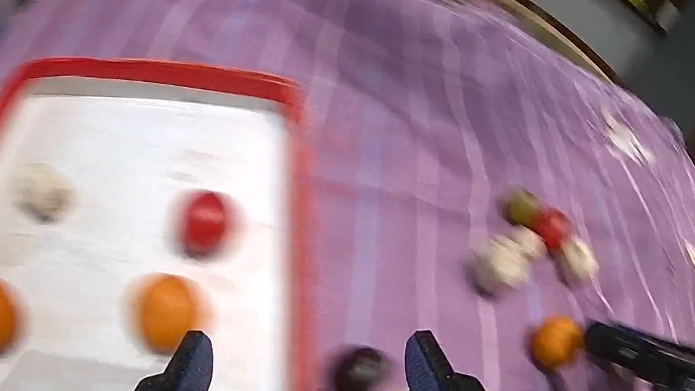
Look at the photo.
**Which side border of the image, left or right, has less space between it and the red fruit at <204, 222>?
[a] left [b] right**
[a] left

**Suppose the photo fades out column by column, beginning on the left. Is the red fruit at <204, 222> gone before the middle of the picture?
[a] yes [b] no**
[a] yes

